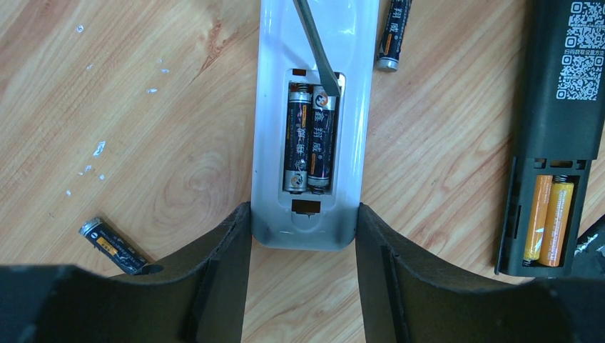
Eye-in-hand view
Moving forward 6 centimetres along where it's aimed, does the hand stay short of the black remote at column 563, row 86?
No.
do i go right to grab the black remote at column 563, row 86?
Yes.
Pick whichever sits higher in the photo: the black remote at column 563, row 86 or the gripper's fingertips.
The black remote at column 563, row 86.
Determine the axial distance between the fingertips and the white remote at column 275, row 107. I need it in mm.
21 millimetres.
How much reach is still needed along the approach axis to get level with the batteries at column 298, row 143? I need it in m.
0.011 metres.
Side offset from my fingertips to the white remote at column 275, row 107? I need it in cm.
Left by 1.2 centimetres.
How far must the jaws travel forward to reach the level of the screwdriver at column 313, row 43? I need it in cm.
3.4 centimetres.
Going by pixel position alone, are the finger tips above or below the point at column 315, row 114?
Below.
